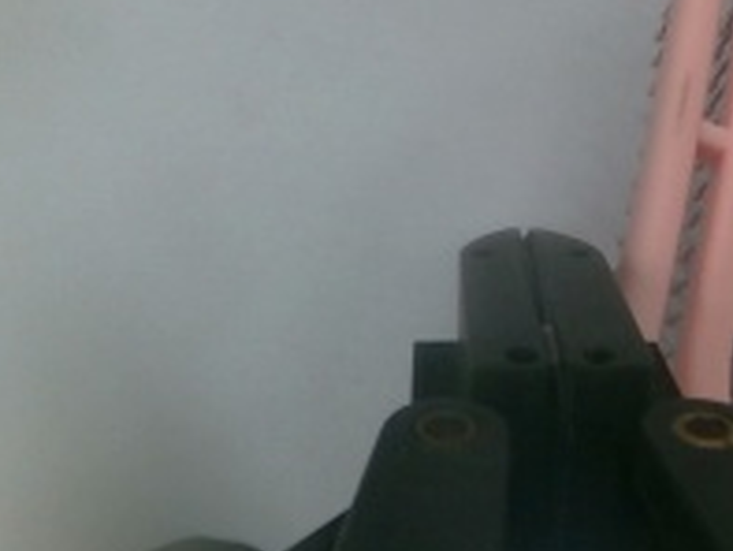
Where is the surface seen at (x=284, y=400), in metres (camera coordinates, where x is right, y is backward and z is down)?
(-0.014, -0.150, 0.023)

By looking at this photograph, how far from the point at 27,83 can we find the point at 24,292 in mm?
48

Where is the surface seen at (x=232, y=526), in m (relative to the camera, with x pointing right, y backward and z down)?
(-0.023, -0.149, 0.045)

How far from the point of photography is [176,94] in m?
0.172

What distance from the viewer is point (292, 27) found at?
167 millimetres

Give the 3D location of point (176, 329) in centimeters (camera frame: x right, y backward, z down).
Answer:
(-3.6, -16.0, 1.0)

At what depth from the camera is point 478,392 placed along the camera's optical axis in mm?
78

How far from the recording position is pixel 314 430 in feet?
0.484

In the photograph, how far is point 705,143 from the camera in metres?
0.086

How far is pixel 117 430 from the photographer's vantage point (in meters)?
0.160

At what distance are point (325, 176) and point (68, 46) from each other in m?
0.071

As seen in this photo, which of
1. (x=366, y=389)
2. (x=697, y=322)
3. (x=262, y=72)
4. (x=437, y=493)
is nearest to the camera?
(x=437, y=493)

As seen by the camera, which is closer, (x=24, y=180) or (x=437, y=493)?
(x=437, y=493)

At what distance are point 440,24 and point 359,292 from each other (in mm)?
55

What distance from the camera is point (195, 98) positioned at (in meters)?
0.171

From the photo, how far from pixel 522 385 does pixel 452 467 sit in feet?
0.047

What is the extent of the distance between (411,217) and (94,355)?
68mm

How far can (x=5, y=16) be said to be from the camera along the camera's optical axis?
0.630ft

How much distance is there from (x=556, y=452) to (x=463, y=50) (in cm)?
9.8

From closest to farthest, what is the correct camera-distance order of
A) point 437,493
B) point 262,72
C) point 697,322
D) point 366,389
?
1. point 437,493
2. point 697,322
3. point 366,389
4. point 262,72

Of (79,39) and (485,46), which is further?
(79,39)

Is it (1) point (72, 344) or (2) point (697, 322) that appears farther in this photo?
(1) point (72, 344)

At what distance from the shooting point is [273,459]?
0.488 feet
